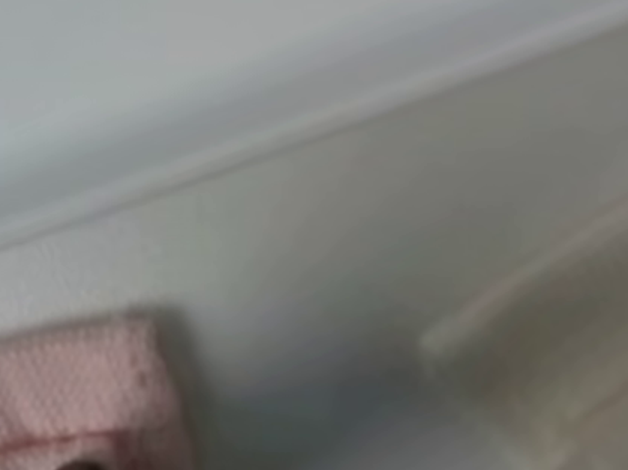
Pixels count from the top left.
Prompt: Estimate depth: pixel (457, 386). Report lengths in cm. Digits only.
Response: 11.5

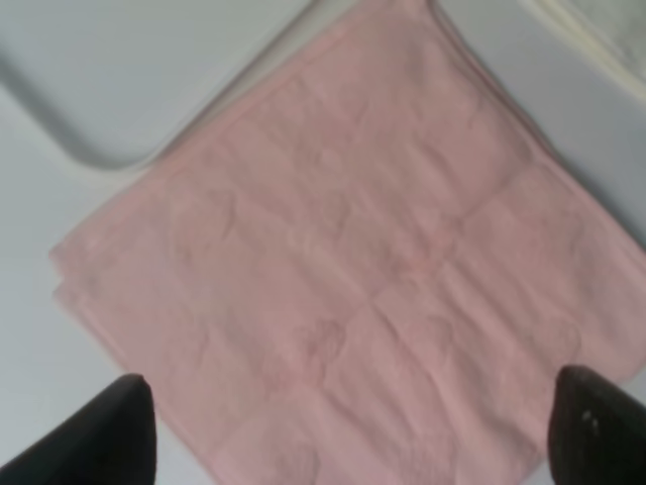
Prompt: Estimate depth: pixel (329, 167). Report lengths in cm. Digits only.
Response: 33.4

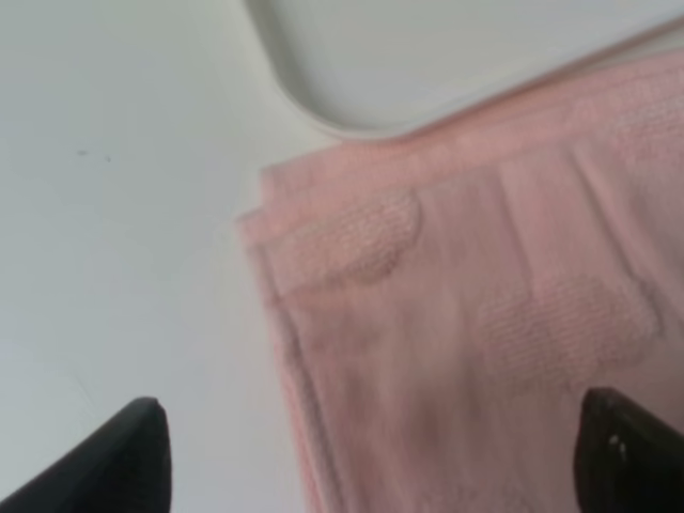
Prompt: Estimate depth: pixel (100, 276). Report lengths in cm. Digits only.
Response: 20.6

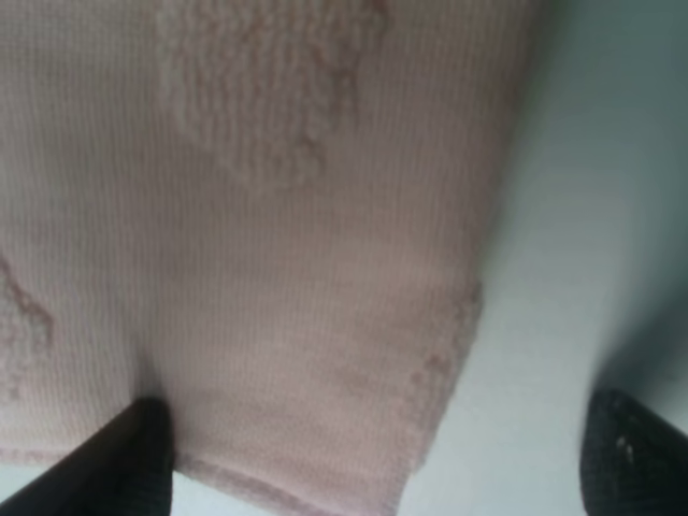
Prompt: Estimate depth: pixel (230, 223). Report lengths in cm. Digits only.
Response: 10.1

